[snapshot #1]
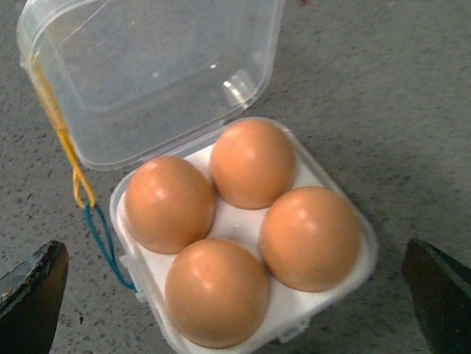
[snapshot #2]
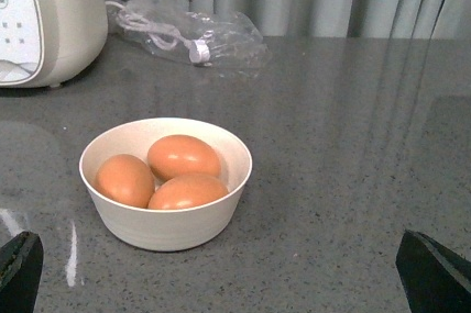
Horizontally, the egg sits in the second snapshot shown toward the left.
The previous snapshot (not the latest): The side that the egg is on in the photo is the right.
